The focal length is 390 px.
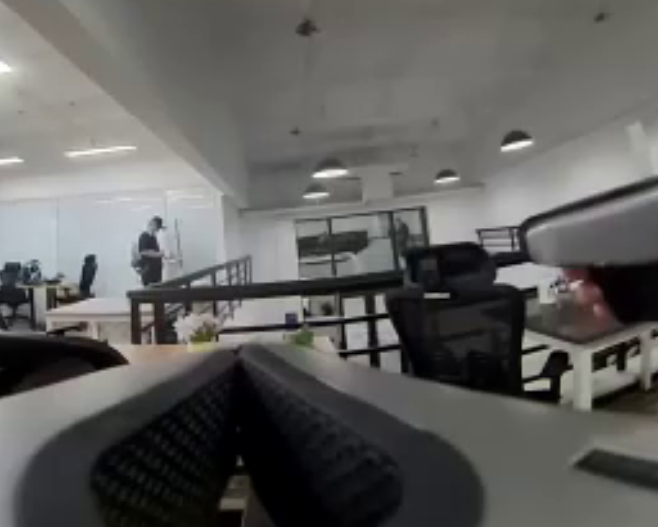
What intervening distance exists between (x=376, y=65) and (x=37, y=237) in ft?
18.513

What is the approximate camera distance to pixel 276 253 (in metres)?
6.191

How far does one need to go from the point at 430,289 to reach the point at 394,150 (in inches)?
224.31

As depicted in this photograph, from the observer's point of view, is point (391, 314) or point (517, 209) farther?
point (517, 209)

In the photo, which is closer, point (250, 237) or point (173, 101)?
point (173, 101)

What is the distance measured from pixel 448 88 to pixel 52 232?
21.561 ft

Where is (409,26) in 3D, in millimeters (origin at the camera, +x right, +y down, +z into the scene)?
(1025, -2527, 3866)

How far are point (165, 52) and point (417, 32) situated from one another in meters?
3.108

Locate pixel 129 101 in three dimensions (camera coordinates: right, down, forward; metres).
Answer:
(-1.167, -0.947, 1.953)

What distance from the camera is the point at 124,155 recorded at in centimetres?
528.8

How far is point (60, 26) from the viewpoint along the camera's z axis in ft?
3.482

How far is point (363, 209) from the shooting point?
6.493m

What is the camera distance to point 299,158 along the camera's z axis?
6267mm

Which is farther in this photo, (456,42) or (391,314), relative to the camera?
(456,42)

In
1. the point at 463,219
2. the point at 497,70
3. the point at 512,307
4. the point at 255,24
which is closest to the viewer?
the point at 512,307

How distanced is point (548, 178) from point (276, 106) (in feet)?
16.296

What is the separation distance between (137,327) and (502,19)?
15.673 ft

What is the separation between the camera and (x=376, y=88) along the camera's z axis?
211.35 inches

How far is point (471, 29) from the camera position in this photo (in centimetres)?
408.8

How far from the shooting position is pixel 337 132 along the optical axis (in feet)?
20.277

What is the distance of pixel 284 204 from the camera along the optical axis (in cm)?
623.1

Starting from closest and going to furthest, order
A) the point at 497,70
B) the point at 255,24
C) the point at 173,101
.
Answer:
the point at 173,101 → the point at 255,24 → the point at 497,70

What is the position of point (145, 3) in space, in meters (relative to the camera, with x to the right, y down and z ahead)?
(-0.987, -1.457, 1.683)
